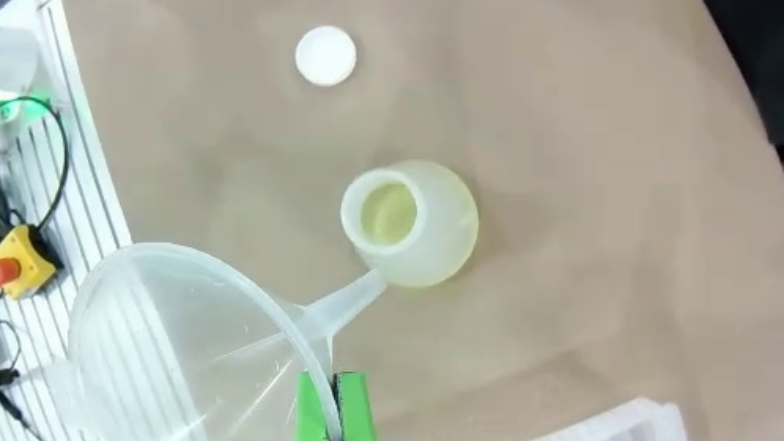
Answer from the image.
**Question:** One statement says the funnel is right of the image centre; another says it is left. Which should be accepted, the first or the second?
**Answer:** the second

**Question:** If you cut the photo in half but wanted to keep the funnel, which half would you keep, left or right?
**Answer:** left

